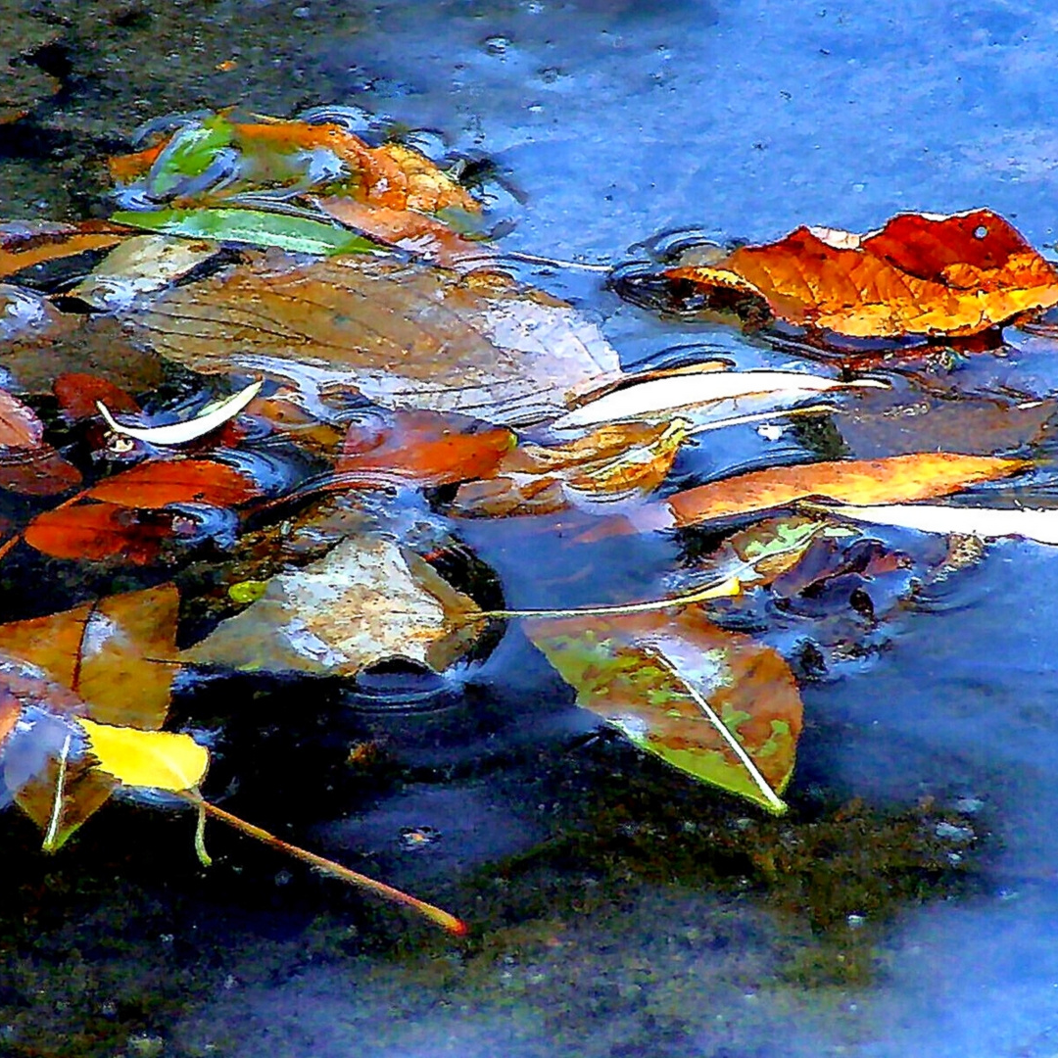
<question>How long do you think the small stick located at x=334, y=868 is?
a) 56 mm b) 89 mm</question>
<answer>a)</answer>
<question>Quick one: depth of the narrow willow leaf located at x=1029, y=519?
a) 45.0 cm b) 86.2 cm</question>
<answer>a)</answer>
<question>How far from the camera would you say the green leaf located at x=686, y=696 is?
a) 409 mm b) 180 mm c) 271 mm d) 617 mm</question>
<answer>a)</answer>
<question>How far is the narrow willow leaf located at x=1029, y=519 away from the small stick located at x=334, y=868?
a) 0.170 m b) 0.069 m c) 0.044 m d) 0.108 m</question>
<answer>a)</answer>
